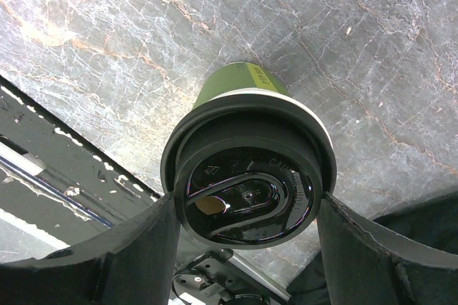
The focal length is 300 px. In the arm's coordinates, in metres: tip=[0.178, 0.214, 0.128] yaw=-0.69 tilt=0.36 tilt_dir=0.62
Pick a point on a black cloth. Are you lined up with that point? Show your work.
Black cloth: at (450, 222)
Going straight down, the gripper lands at: (249, 198)
Error right in the picture ≈ 0.217 m
Error up in the picture ≈ -0.118 m
Picture right, in the arm's axes = (cos(yaw), sin(yaw)) = (cos(-0.69), sin(-0.69)) = (0.771, -0.637)
Picture up, in the arm's axes = (-sin(yaw), cos(yaw)) = (0.637, 0.771)
Move = error right × picture right + error up × picture up = 0.217 × (0.771, -0.637) + (-0.118) × (0.637, 0.771) = (0.092, -0.229) m
New position = tip + move = (0.178, 0.214) + (0.092, -0.229) = (0.270, -0.015) m
Distance to move = √(0.092² + (-0.229)²) = 0.247 m
Lined up (within 0.02 m)? 0.247 ≥ 0.02, so no
